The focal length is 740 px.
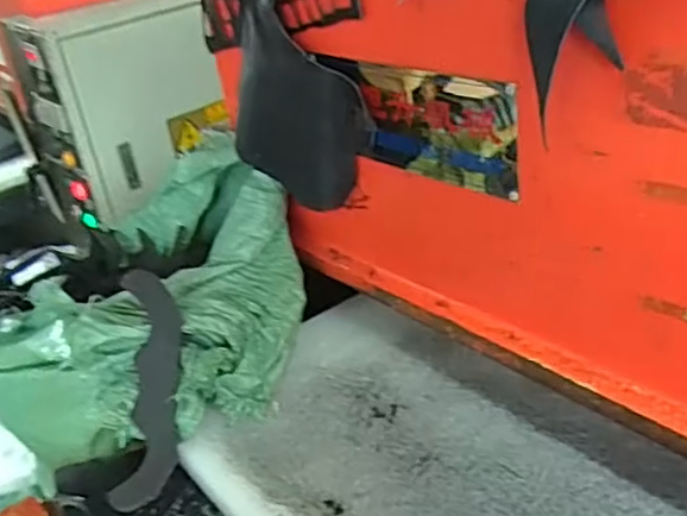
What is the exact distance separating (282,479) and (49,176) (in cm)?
100.9

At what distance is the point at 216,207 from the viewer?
0.954 m

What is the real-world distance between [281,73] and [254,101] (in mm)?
63

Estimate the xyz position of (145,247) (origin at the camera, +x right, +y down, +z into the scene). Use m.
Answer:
(-0.271, -0.014, 1.013)

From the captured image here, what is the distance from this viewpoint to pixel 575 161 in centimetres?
56.5

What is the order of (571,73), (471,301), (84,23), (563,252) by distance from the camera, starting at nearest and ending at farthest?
(571,73), (563,252), (471,301), (84,23)

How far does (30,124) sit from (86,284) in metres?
0.613

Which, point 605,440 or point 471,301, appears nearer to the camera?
point 605,440

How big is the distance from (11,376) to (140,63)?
63.9cm

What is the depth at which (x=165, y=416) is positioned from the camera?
29.42 inches

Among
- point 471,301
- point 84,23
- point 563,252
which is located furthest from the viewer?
point 84,23

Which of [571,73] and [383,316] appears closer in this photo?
[571,73]

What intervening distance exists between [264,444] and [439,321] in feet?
0.703

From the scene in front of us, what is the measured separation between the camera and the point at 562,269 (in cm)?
63.1

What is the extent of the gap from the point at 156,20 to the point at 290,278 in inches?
25.22

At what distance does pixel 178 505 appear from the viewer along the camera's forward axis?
729 mm

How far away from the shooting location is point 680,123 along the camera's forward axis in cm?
48.9

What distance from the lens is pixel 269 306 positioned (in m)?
0.795

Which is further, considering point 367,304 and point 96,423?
point 367,304

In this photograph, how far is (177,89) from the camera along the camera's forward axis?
1.305 metres

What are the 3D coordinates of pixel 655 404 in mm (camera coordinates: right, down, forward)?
(251, 118, 595)

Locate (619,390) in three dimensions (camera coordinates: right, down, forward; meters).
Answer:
(0.230, 0.110, 0.617)

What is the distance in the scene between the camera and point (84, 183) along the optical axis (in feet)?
4.302
